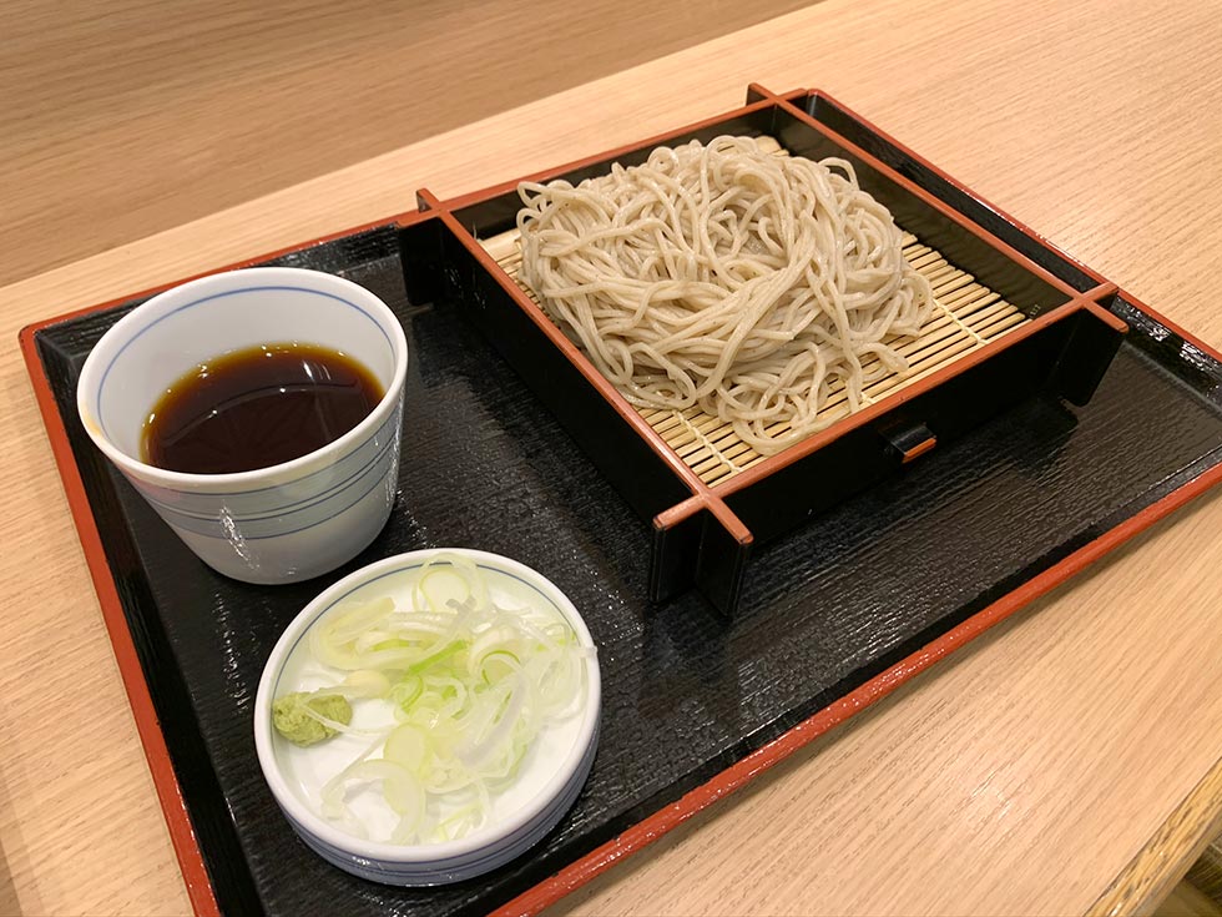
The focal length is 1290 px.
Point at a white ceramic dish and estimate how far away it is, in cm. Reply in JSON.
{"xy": [327, 759], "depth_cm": 34.3}
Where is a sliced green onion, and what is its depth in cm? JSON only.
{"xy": [443, 698], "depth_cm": 34.9}
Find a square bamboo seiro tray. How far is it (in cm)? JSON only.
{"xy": [864, 446], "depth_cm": 39.6}
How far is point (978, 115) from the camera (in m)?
0.617
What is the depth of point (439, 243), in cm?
46.2
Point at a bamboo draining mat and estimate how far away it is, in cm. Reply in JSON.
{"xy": [925, 354], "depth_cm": 44.7}
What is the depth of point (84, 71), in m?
0.521
